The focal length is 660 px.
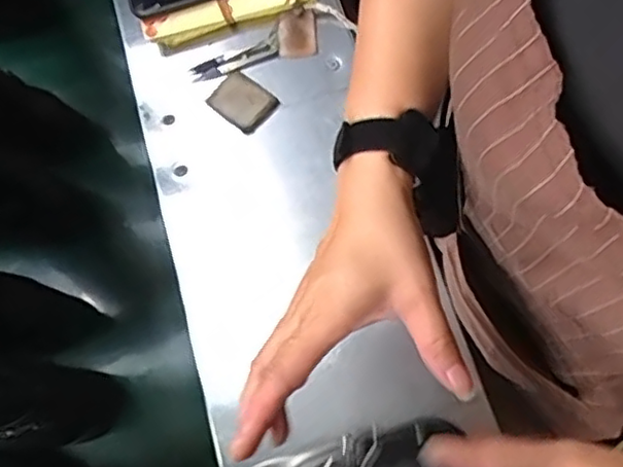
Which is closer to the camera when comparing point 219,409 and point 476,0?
point 476,0

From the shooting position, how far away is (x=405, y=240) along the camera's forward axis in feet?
1.17

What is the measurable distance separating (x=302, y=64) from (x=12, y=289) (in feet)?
1.19

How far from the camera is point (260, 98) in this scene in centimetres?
69.4

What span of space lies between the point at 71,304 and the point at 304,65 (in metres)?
0.35

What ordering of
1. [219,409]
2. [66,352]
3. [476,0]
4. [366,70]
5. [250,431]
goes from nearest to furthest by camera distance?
[476,0] < [250,431] < [366,70] < [219,409] < [66,352]

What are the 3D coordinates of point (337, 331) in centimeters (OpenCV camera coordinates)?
(1.4, 5.2, 35.4)

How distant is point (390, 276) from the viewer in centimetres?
35.3

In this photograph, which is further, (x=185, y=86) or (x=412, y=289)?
(x=185, y=86)

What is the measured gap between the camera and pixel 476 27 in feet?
0.81

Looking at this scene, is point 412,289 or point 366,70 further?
point 366,70

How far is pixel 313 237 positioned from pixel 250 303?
9.0 centimetres

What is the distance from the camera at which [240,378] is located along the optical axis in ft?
2.07

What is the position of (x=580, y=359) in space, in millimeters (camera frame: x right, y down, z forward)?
(159, 75, 382)

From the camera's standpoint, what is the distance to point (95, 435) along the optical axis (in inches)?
25.58

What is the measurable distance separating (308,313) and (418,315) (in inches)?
2.35

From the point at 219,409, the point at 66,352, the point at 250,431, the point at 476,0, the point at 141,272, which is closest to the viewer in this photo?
the point at 476,0

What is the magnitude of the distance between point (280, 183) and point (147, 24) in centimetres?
23.3

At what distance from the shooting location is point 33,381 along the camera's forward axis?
0.57 metres

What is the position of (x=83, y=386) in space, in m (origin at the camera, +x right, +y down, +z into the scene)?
(-0.207, 0.139, 0.636)

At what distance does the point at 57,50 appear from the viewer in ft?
2.89

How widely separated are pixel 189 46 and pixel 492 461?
0.59 m

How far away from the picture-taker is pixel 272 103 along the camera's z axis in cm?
69.2
